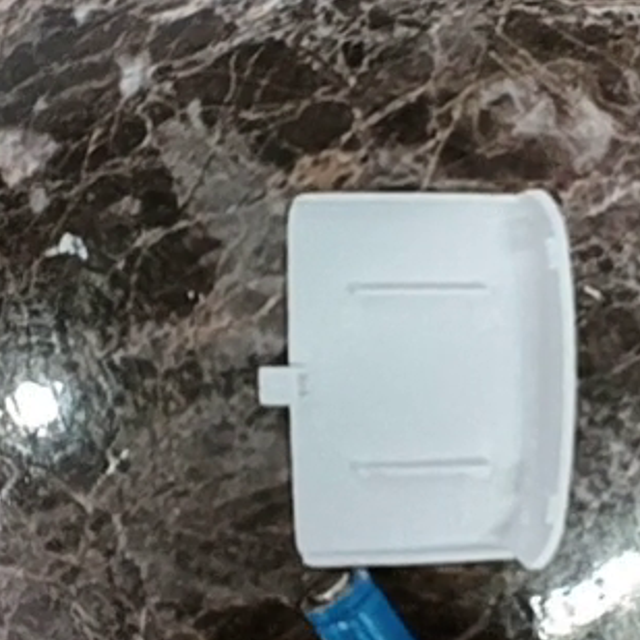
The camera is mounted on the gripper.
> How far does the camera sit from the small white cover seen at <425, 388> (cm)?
9.2 cm
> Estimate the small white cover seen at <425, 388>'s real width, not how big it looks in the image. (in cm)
4.0 cm
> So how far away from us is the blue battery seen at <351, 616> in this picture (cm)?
8.9 cm
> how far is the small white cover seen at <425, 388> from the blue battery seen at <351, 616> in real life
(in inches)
1.3 in
